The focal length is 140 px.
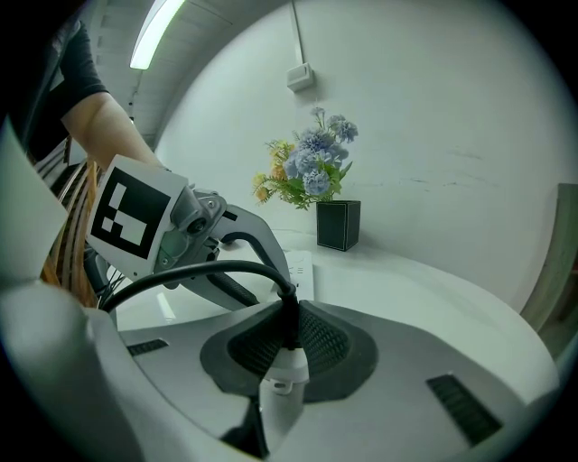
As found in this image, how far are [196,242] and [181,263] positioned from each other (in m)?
0.03

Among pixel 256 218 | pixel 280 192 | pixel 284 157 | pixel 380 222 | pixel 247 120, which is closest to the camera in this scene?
pixel 256 218

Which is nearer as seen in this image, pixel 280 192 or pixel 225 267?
pixel 225 267

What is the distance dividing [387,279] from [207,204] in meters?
0.29

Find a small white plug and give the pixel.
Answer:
(281, 383)

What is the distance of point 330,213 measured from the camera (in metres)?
0.33

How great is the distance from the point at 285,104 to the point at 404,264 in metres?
0.65

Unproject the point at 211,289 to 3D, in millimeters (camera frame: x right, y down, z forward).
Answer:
(-83, 62, 126)

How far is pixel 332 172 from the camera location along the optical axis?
21.6cm

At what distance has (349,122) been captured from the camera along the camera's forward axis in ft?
0.64

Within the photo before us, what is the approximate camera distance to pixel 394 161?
0.30m

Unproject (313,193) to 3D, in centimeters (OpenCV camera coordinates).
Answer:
(3.9, -6.3, 22.2)

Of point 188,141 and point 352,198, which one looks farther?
point 188,141

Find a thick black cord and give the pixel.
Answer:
[199,272]

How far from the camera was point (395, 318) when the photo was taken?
0.420 ft

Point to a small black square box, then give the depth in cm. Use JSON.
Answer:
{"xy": [338, 224], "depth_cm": 31.9}

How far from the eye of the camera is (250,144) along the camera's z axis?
55.6 cm

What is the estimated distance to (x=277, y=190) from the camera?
327mm

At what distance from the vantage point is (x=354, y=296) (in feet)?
0.59

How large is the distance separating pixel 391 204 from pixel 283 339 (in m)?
0.42
